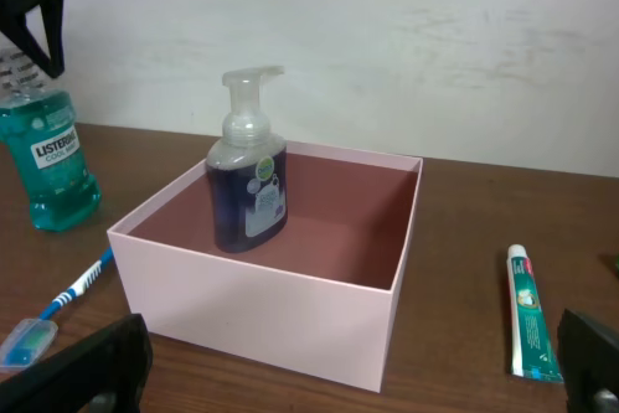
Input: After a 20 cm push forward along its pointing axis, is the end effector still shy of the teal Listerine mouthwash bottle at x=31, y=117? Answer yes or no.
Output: yes
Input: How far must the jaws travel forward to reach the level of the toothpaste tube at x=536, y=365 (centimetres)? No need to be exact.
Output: 14 cm
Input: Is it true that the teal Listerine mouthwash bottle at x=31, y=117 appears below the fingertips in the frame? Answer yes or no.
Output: no
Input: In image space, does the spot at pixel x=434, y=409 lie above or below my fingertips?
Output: below
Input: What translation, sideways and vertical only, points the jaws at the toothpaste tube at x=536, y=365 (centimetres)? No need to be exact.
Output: right by 14 cm / down by 16 cm
